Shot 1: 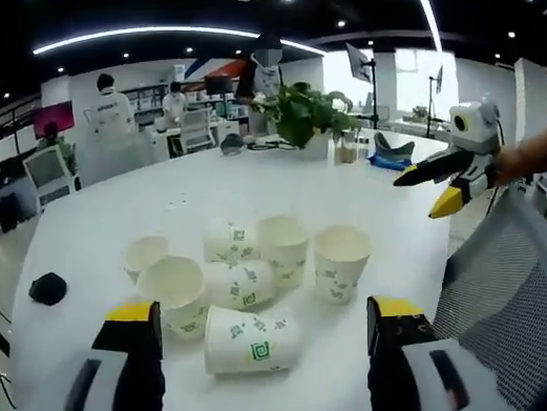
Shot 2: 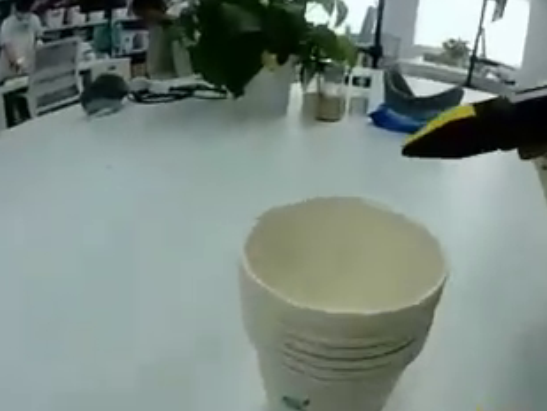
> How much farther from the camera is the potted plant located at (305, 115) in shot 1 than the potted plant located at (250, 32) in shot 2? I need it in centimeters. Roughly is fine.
11 centimeters.
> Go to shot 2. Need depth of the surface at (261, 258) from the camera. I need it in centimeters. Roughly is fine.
14 centimeters.
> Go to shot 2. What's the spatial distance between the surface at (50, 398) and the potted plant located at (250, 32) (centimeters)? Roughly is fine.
63 centimeters.
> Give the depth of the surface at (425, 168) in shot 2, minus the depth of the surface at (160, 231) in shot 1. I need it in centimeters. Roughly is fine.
8 centimeters.
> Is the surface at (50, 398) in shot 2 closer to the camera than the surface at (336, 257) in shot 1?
Yes.
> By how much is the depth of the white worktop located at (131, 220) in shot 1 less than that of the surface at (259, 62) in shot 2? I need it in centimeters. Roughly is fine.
21 centimeters.
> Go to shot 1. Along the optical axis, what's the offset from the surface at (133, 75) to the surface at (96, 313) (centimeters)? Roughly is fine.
-335 centimeters.
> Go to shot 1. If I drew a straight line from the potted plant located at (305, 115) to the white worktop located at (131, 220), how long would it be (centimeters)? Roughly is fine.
66 centimeters.
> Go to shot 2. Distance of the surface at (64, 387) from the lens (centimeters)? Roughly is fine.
19 centimeters.
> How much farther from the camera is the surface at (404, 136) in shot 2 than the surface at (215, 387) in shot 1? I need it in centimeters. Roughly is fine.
50 centimeters.
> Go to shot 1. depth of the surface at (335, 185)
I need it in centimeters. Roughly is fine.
63 centimeters.
